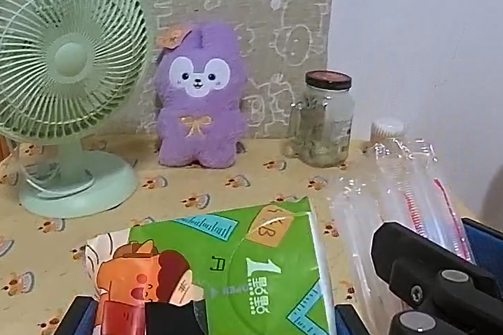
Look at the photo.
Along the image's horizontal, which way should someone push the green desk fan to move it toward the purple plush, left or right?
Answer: right
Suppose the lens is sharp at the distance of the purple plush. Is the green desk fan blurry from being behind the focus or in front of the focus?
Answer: in front of the focus
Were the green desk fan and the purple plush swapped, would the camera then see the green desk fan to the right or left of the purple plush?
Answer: right
